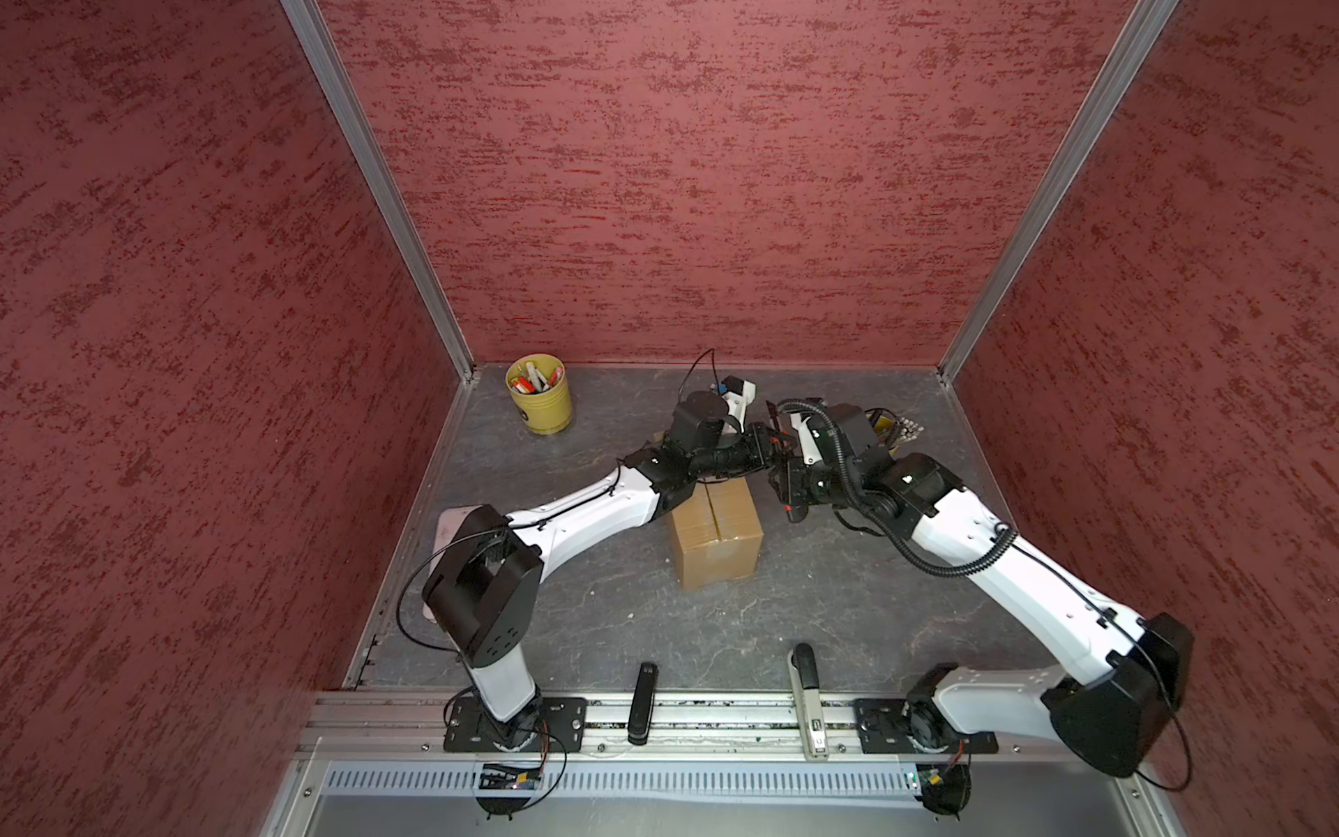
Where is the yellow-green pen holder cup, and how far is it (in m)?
(546, 408), 1.002 m
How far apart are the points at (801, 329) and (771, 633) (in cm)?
66.6
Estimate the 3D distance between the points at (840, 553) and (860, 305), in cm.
54.4
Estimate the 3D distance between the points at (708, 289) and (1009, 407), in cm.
68.2
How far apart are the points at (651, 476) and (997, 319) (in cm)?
91.0
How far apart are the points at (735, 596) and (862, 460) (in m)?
0.431
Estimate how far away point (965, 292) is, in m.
1.107
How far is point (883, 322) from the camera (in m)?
1.161
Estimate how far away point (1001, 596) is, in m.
0.471
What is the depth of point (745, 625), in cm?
85.5
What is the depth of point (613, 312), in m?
1.139
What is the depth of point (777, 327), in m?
1.168
